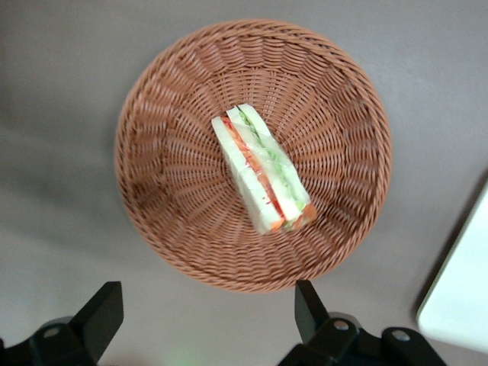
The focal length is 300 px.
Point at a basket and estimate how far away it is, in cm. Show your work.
Location: (316, 99)
Edges: (115, 155), (390, 155)
Span in pixels = 390 - 115 = 275 px
Real span ≈ 28.7 cm
Depth = focal length * real span / span in pixels = 300 * 28.7 / 275 = 31.3 cm
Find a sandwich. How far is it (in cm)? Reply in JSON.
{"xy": [275, 196], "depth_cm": 25.9}
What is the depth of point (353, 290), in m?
0.41
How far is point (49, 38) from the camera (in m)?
0.33
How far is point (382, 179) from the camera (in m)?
0.31
